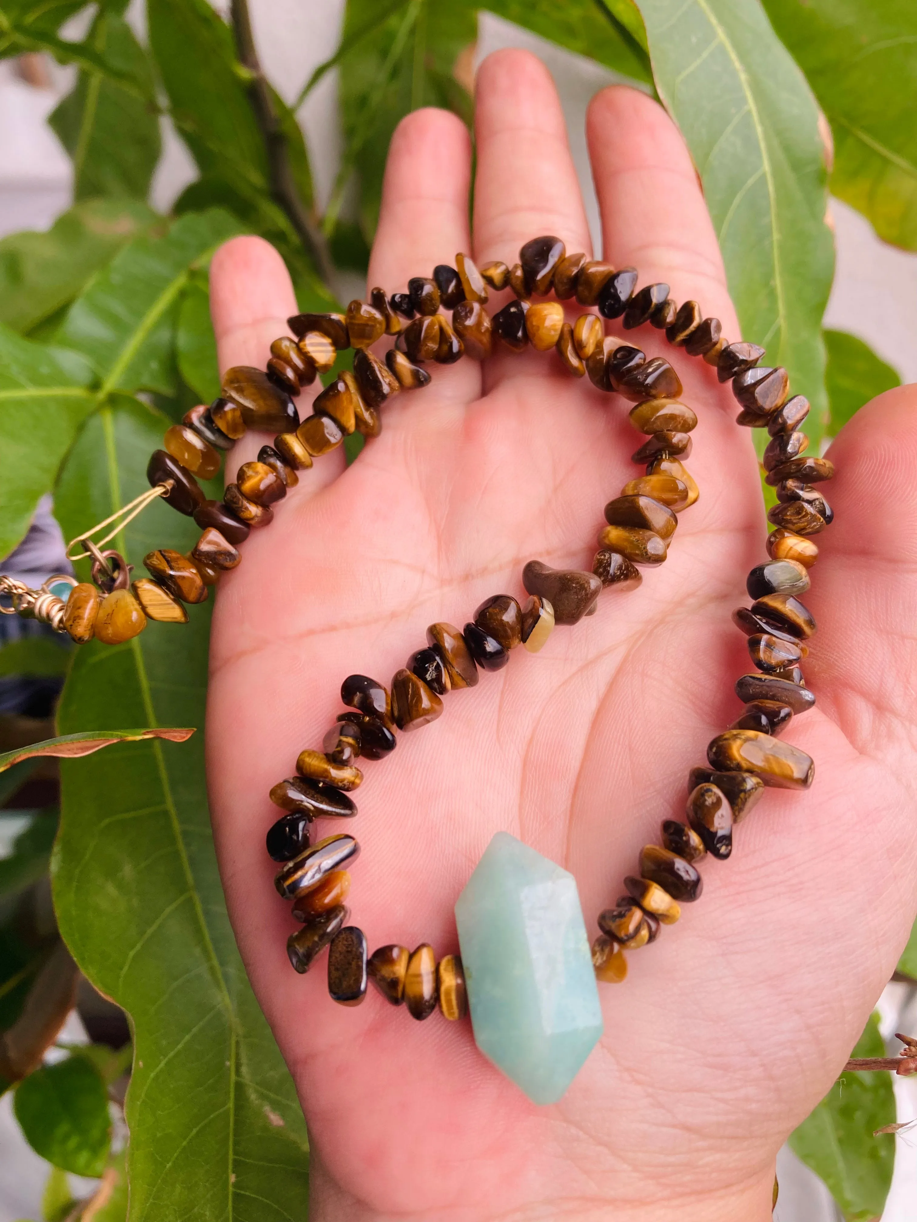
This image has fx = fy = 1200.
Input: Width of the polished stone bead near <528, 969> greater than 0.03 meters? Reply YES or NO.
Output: NO
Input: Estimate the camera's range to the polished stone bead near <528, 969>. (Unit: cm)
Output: About 16.5 centimeters
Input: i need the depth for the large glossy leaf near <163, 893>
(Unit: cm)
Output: About 19.2 centimeters
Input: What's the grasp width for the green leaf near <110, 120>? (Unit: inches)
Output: About 1.0 inches
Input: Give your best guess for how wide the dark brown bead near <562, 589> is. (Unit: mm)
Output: About 8 millimeters
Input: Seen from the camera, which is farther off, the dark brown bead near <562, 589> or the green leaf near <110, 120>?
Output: The green leaf
